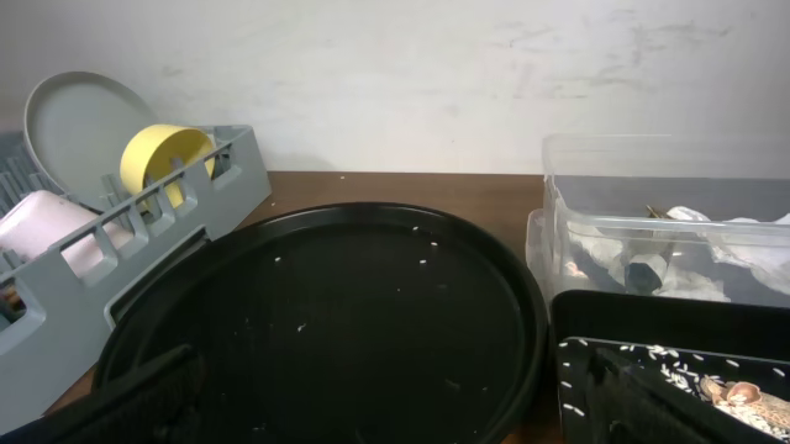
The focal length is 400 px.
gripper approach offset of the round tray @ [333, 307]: 0.228 m.
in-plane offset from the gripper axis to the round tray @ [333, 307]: Left by 0.054 m, down by 0.152 m.
